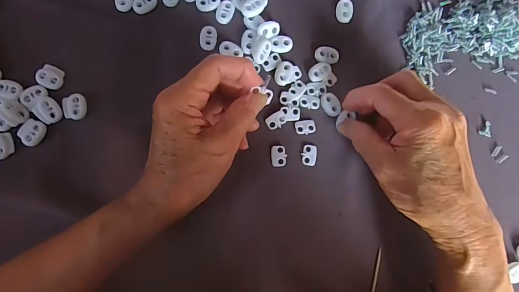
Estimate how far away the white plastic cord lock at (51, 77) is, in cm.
28.9
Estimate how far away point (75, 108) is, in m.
0.288
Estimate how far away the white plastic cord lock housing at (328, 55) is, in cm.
31.6
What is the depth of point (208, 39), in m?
0.304
